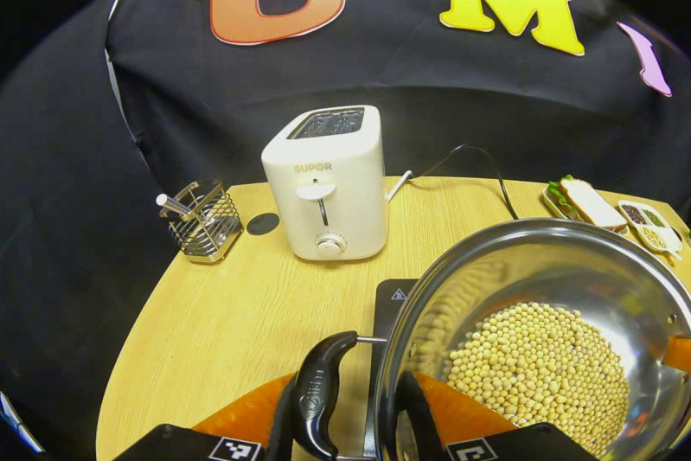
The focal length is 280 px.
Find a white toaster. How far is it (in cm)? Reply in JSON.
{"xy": [324, 153], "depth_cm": 22.6}
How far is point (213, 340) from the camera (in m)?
0.259
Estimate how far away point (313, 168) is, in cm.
23.2
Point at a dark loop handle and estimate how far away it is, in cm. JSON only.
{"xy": [316, 378], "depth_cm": 12.2}
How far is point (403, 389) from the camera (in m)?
0.120
